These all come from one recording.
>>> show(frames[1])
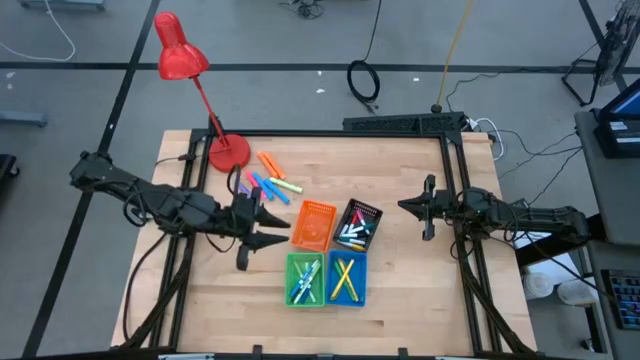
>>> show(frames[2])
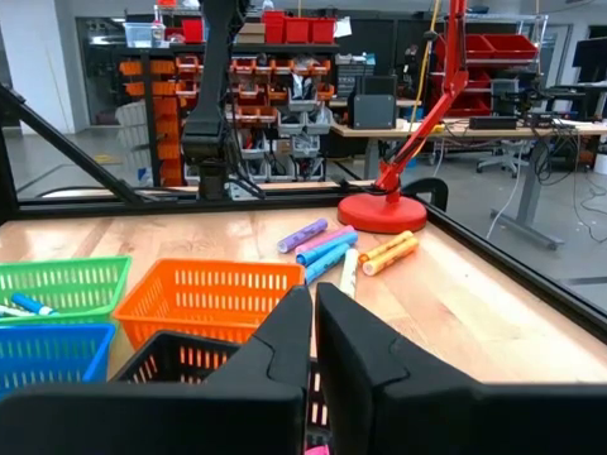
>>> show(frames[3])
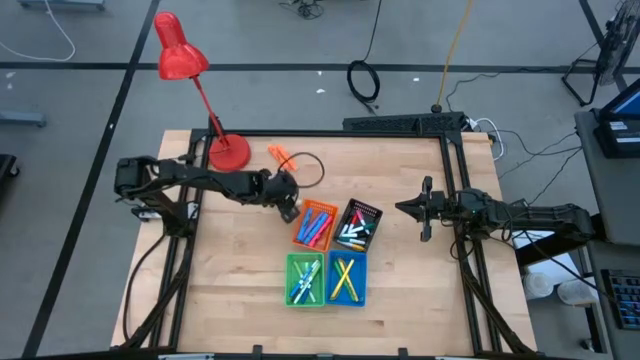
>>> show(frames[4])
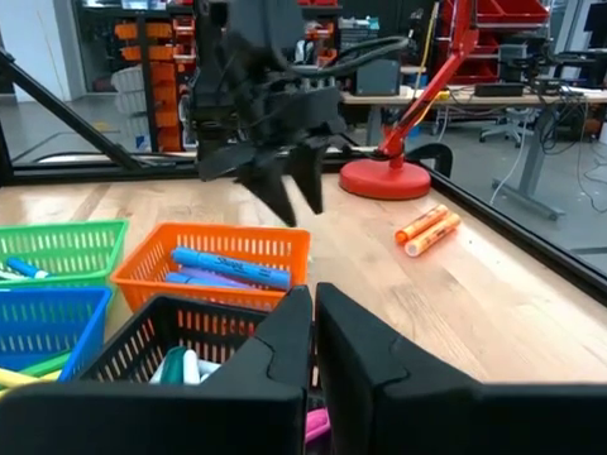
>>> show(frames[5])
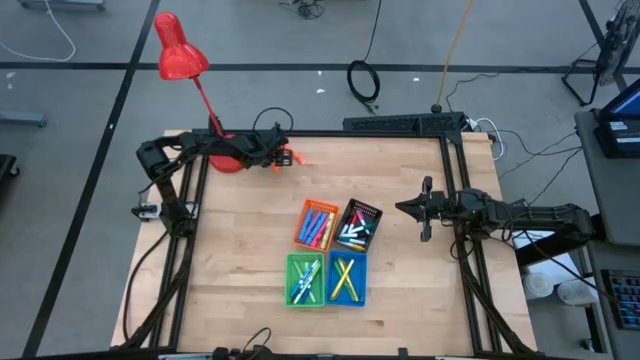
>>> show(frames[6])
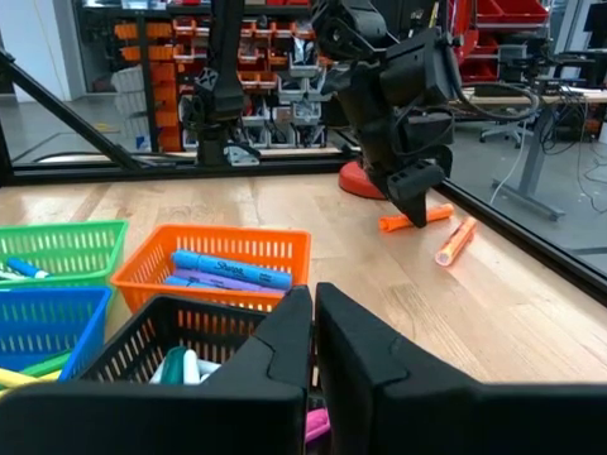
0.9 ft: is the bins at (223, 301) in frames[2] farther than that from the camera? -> Yes
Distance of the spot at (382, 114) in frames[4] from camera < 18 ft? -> Yes
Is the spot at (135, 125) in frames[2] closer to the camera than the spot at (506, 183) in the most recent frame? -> Yes
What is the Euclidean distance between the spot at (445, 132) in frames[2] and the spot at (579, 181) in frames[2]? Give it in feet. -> ~7.5 ft
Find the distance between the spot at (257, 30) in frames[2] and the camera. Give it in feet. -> ~6.9 ft
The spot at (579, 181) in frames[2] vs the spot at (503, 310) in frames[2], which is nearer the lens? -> The spot at (503, 310) in frames[2]
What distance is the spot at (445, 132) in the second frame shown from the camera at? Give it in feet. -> ~8.0 ft
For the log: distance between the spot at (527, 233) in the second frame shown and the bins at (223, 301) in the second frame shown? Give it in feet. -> ~8.8 ft
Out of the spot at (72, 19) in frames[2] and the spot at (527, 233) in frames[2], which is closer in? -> The spot at (527, 233) in frames[2]
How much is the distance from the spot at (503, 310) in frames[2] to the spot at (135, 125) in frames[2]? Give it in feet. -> ~8.3 ft
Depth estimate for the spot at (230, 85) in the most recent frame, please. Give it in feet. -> ~2.2 ft
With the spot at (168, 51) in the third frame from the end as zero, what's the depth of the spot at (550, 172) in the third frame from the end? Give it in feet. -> ~3.5 ft
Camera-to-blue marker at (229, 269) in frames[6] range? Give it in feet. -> ~1.2 ft
